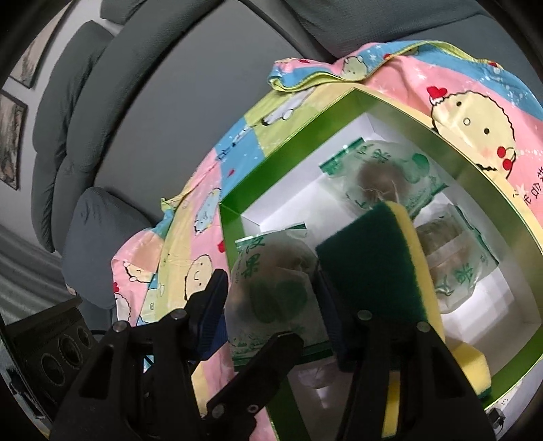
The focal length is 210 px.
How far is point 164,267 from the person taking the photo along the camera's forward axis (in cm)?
50.4

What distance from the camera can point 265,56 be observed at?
1.348 feet

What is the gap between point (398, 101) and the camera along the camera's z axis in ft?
0.77

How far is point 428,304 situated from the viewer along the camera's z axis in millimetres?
75

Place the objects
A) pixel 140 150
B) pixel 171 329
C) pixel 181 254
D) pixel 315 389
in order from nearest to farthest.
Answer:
pixel 171 329, pixel 315 389, pixel 181 254, pixel 140 150

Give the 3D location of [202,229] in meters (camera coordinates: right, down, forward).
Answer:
(-0.146, 0.017, 0.415)

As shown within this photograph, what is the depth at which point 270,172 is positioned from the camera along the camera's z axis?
0.23 m

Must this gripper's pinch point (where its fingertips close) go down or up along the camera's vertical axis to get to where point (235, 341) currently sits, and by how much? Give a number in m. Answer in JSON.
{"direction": "down", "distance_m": 0.036}

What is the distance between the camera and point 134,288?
1.688 feet

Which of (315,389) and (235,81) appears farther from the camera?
(235,81)

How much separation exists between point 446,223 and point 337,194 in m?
0.13

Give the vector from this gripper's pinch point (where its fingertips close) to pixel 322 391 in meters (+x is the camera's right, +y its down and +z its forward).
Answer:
(0.044, 0.118, 0.011)

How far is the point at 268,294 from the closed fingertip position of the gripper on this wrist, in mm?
18

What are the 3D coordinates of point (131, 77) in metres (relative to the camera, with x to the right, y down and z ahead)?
(-0.380, -0.385, 0.359)

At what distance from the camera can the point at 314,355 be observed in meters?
0.10

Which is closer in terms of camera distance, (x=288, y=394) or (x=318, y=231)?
(x=288, y=394)

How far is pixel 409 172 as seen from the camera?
0.430ft

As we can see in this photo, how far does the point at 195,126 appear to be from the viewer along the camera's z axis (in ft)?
1.68

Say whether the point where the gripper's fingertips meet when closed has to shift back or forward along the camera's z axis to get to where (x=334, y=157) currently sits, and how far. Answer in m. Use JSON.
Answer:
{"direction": "forward", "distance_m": 0.064}

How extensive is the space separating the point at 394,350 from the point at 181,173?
0.66 meters

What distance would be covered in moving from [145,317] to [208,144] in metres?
0.54

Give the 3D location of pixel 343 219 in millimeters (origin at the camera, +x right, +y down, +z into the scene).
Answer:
(73, -2, 206)

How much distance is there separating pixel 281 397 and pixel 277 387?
7.7 cm

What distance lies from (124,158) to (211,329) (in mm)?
684

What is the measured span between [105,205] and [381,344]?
732mm

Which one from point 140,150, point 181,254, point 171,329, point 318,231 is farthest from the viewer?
point 140,150

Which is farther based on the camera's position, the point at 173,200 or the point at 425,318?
the point at 173,200
